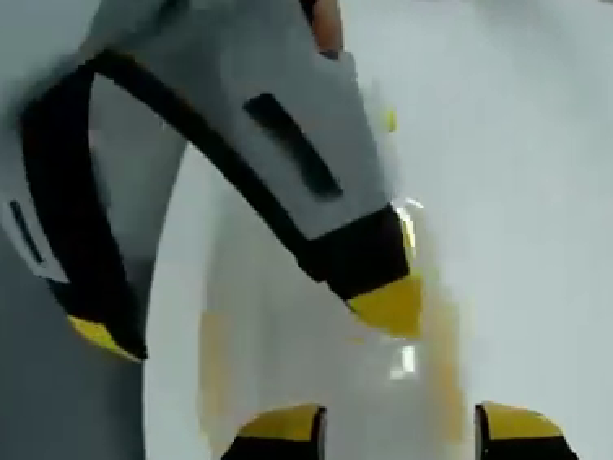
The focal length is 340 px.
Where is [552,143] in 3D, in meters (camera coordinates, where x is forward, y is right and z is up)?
(0.233, 0.205, 0.079)

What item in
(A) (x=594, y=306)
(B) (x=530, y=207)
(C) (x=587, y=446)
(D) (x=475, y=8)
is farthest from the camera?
(D) (x=475, y=8)

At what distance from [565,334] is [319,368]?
6.54 inches

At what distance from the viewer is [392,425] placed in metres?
0.182

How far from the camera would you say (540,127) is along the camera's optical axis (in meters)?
0.243

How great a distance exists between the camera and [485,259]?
0.686 feet

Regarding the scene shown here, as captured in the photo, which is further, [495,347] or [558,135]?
[558,135]

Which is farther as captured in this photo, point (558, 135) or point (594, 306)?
point (558, 135)

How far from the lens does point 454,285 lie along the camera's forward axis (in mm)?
208

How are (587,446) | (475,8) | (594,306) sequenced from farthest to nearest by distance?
(475,8)
(594,306)
(587,446)

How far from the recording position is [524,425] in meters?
0.072

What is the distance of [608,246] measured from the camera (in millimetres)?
184

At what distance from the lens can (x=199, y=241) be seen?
10.87 inches

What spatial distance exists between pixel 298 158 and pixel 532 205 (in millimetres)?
225

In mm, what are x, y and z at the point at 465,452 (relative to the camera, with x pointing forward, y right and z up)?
(160, 88, -137)

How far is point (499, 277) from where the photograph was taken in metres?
0.201

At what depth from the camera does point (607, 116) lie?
0.231 m

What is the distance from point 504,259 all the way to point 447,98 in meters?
0.161

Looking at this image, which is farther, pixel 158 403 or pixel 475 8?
pixel 475 8

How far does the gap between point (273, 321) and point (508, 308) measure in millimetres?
158

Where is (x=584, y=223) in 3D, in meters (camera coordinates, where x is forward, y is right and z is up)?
(0.198, 0.207, 0.007)

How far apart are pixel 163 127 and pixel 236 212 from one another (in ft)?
0.467

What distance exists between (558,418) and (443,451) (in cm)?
7.9
